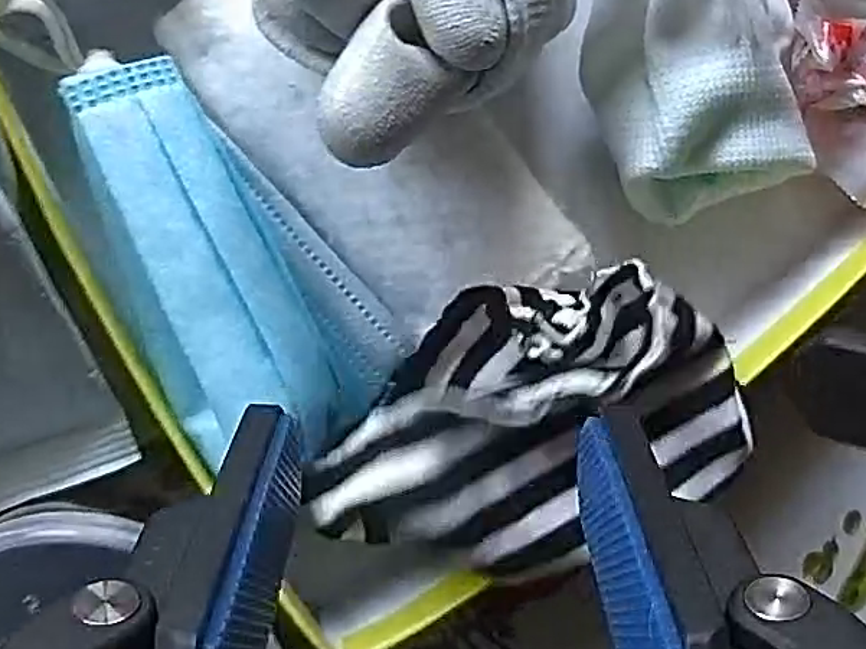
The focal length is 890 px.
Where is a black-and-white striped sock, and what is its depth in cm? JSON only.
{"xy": [538, 393], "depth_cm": 15.5}
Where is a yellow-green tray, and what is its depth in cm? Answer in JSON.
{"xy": [822, 276], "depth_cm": 22.1}
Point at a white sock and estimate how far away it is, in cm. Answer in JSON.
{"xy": [698, 61], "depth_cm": 19.2}
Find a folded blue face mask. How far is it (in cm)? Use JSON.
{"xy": [190, 221], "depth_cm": 15.8}
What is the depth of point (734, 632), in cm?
7.5
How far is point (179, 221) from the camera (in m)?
0.16
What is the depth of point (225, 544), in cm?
9.0
